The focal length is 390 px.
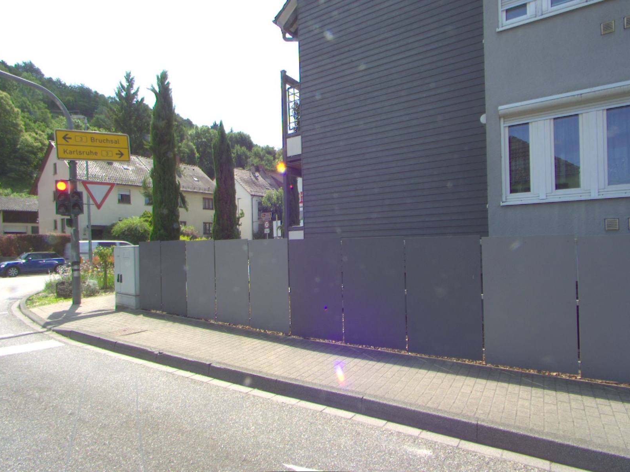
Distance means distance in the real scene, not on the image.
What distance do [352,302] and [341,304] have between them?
6.6 inches

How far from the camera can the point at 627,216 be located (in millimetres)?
5353

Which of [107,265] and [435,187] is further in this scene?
[107,265]

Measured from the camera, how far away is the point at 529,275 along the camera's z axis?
14.0 feet

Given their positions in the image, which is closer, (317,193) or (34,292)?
(317,193)

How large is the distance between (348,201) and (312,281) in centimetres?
371

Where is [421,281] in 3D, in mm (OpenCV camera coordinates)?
(1323, 539, 4818)

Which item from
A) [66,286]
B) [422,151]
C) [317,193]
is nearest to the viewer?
[422,151]

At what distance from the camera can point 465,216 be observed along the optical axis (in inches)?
299

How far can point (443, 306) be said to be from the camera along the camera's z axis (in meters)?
4.70

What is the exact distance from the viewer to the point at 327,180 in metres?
9.28

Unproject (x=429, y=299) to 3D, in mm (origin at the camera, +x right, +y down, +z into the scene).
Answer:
(1414, 758, 4796)

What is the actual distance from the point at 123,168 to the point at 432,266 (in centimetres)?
4084

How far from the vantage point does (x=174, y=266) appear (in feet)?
24.9

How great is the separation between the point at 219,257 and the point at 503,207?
476 cm

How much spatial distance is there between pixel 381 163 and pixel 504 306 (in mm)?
4811

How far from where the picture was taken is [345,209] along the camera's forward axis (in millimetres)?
9028

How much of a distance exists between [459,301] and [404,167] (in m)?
4.24

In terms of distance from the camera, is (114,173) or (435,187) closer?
(435,187)

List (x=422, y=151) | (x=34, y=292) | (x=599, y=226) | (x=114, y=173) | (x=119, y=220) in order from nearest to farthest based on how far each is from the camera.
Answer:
(x=599, y=226) < (x=422, y=151) < (x=34, y=292) < (x=119, y=220) < (x=114, y=173)

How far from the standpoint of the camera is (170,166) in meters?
9.92

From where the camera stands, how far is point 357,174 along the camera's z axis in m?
8.86

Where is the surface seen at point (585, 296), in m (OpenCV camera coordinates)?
(2.77, 0.60, 4.02)
